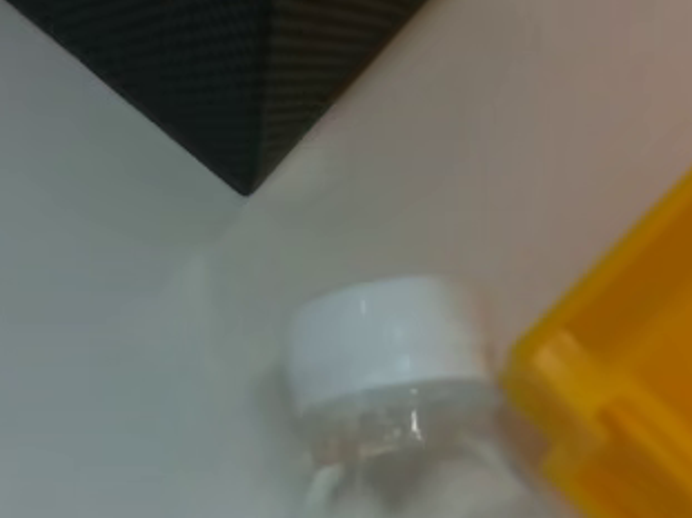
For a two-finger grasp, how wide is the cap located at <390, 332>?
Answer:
about 15 mm
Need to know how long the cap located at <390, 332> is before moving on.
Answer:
about 30 mm
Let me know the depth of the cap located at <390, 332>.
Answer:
about 200 mm
